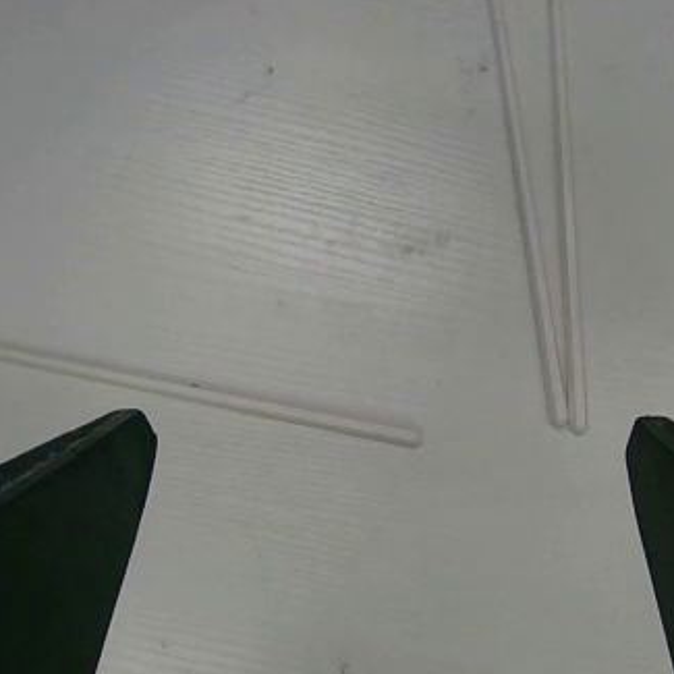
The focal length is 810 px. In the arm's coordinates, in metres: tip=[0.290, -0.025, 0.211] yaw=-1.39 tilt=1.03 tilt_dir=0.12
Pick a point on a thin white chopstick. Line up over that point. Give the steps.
Thin white chopstick: pixel (388, 430)
Where the gripper would land: (360, 444)
Offset right in the image ≈ 0.012 m
Offset up in the image ≈ 0.006 m
Image right, in the arm's axes = (cos(yaw), sin(yaw)) = (cos(-1.39), sin(-1.39)) = (0.180, -0.984)
Image up, in the arm's axes = (-sin(yaw), cos(yaw)) = (0.984, 0.180)
Move = offset right × image right + offset up × image up = 0.012 × (0.180, -0.984) + 0.006 × (0.984, 0.180) = (0.008, -0.011) m
Goal = tip + move = (0.290, -0.025) + (0.008, -0.011) = (0.298, -0.036) m
Distance to move = √(0.008² + (-0.011)²) = 0.014 m
Already lined up (within 0.02 m)? 0.014 < 0.02, so yes
